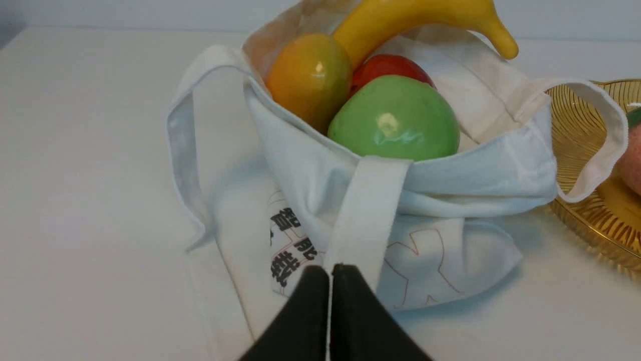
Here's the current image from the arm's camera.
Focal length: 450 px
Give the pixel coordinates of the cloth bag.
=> (x=450, y=176)
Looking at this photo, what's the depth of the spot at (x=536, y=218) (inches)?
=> 13.0
